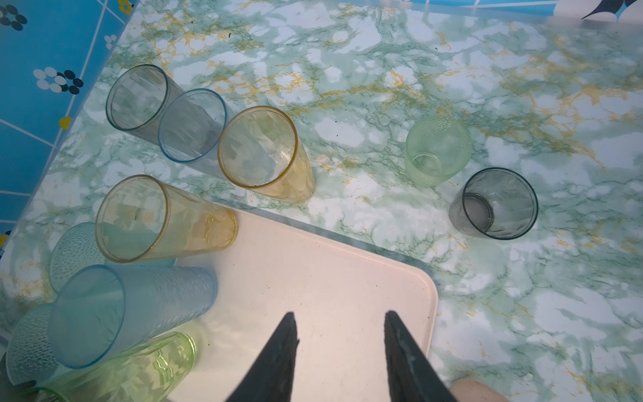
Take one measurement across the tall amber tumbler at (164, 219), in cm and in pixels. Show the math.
Real span ≈ 7.5 cm
Opposite edges: (160, 182), (169, 257)
Apparent span = √((169 - 160)² + (257 - 182)²) = 76 px
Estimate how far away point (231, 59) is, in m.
0.447
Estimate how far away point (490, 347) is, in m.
0.277
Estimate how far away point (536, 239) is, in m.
0.297
